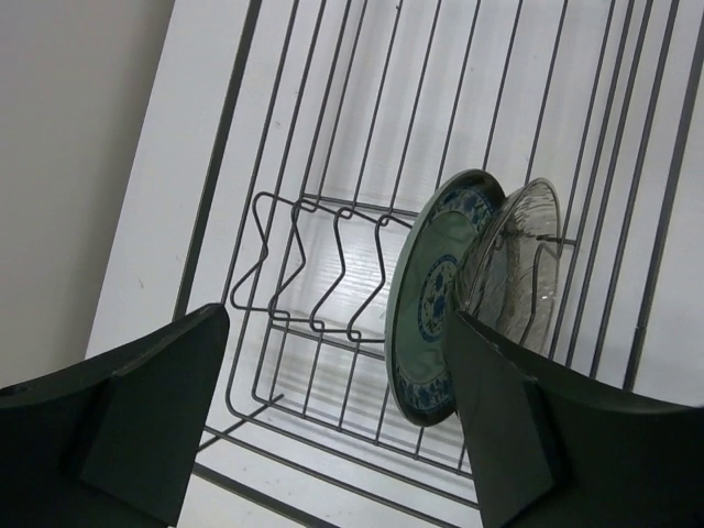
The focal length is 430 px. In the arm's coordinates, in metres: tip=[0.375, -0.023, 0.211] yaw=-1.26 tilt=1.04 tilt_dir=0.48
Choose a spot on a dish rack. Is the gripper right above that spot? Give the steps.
Dish rack: pixel (360, 101)
Where the gripper would land: (414, 323)
Gap right in the picture ≈ -0.043 m
Gap up in the picture ≈ 0.186 m
Picture right, in the arm's axes = (cos(yaw), sin(yaw)) = (cos(-1.26), sin(-1.26)) = (0.306, -0.952)
Picture up, in the arm's axes = (-sin(yaw), cos(yaw)) = (0.952, 0.306)
Move = gap right × picture right + gap up × picture up = -0.043 × (0.306, -0.952) + 0.186 × (0.952, 0.306) = (0.164, 0.098) m
Goal = tip + move = (0.375, -0.023) + (0.164, 0.098) = (0.539, 0.075) m
Length of the move = √(0.164² + 0.098²) = 0.191 m
Lined up (within 0.02 m)? 0.191 ≥ 0.02, so no
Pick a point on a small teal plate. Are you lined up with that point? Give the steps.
Small teal plate: pixel (460, 208)
Where the gripper would land: (414, 323)
Gap right in the picture ≈ 0.039 m
Gap up in the picture ≈ 0.064 m
Picture right, in the arm's axes = (cos(yaw), sin(yaw)) = (cos(-1.26), sin(-1.26)) = (0.306, -0.952)
Picture up, in the arm's axes = (-sin(yaw), cos(yaw)) = (0.952, 0.306)
Move = gap right × picture right + gap up × picture up = 0.039 × (0.306, -0.952) + 0.064 × (0.952, 0.306) = (0.073, -0.018) m
Goal = tip + move = (0.375, -0.023) + (0.073, -0.018) = (0.448, -0.041) m
Length of the move = √(0.073² + (-0.018)²) = 0.075 m
Lined up (within 0.02 m)? 0.075 ≥ 0.02, so no
